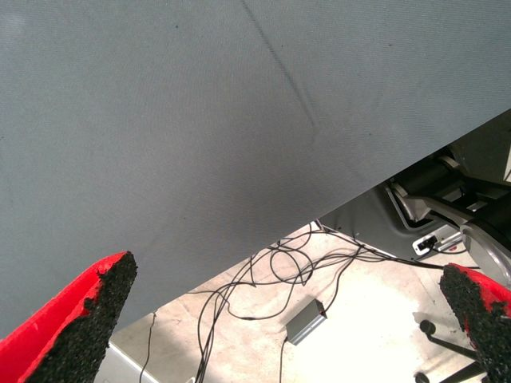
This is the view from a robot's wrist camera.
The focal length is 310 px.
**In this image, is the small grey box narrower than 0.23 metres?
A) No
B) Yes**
B

